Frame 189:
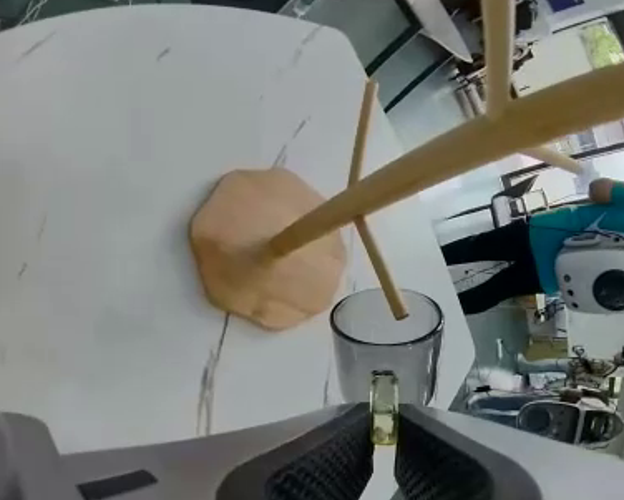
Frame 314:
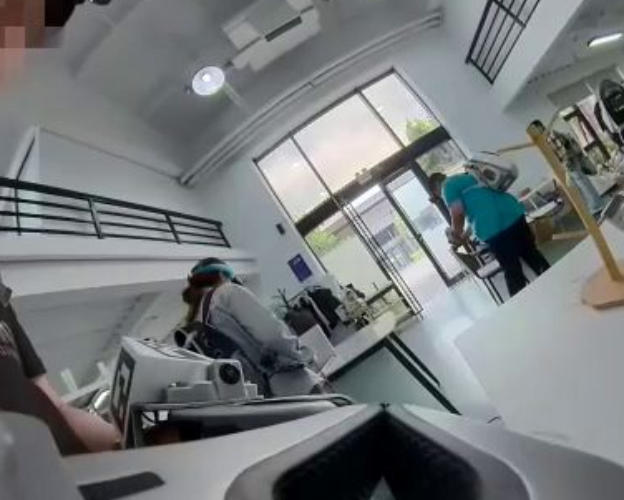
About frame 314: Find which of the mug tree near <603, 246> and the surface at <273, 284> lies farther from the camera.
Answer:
The surface at <273, 284>
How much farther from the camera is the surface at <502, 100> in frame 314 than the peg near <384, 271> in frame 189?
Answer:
134 in
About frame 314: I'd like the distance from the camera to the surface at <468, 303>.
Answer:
117 in
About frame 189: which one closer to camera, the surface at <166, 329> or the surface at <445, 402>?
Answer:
The surface at <166, 329>
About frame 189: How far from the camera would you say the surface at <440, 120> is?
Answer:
100 in
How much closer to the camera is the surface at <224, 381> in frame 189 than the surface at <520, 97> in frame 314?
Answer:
125 in
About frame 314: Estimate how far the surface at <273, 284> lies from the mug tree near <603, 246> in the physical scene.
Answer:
187 in
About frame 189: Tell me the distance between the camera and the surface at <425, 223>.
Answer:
17 in
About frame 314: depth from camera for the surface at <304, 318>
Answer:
160 in
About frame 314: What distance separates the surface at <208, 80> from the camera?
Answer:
145 in
